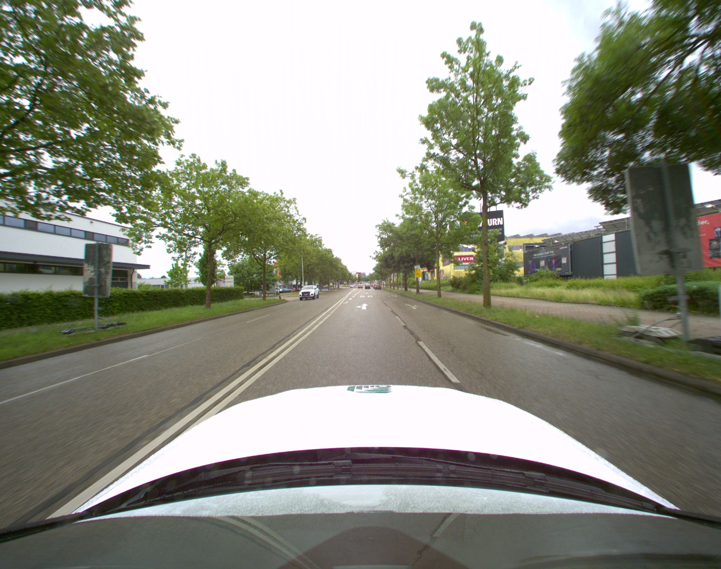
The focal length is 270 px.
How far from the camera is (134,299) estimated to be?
17.9m

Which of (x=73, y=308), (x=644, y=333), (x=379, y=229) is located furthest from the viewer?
(x=379, y=229)

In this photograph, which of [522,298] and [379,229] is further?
[379,229]

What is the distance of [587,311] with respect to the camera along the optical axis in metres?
11.0

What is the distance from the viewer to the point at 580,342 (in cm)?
615

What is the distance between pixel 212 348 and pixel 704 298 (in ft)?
50.8

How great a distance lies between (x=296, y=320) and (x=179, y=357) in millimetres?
5989

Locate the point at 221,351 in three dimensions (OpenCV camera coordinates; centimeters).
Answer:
(-351, 165, 658)

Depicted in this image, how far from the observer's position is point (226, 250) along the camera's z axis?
2665 cm

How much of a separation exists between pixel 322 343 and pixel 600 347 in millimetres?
6220

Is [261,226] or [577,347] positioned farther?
[261,226]

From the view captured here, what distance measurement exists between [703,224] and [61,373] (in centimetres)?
3038

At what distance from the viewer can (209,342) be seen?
8.15 m

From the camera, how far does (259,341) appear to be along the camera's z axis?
303 inches

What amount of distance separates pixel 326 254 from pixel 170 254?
33570mm

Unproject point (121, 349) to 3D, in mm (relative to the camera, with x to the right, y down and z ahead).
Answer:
(-7121, 1914, 7873)

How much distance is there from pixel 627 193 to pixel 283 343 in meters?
8.09

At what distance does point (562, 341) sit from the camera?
6.47 metres

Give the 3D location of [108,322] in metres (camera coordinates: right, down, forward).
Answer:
(-10.84, 1.65, 11.38)

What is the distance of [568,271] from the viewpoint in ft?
93.1

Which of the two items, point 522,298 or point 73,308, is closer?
point 73,308

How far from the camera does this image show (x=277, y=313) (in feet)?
55.1

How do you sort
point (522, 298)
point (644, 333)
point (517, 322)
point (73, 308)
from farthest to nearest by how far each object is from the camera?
point (522, 298) → point (73, 308) → point (517, 322) → point (644, 333)
